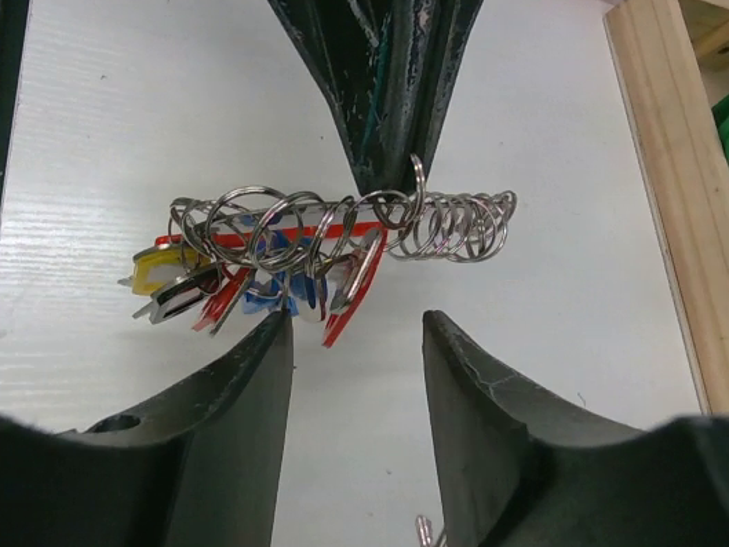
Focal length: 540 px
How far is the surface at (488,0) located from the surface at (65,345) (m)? Around 0.342 m, point to point.
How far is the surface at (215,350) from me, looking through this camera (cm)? Looks like 24.0 cm.
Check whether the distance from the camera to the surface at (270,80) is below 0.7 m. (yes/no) yes
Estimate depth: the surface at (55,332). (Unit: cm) The camera is 21.4 cm from the surface at (55,332).
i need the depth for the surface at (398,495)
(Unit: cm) Approximately 26.1 cm.
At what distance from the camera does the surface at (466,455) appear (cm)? Roughly 8.6 cm.
